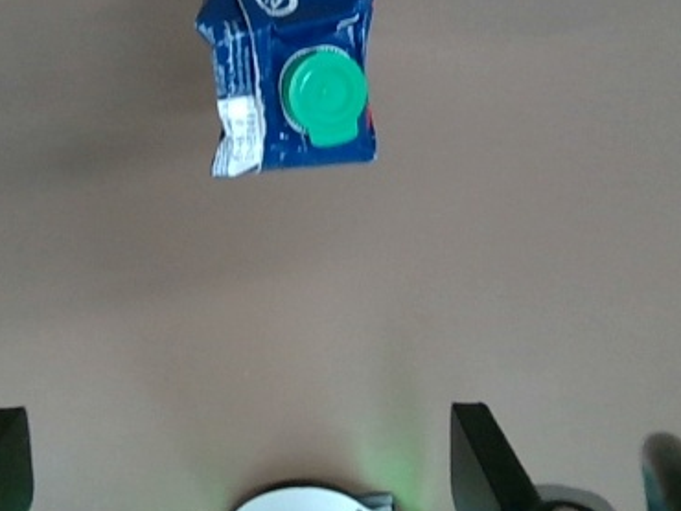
Input: so is the carton at pixel 295,70 left of the tool tip or what
A) Yes
B) No
Output: B
Input: I need the approach-axis distance from the fingertips to the carton at pixel 295,70.
A) 4.3 inches
B) 7.5 inches
Output: A
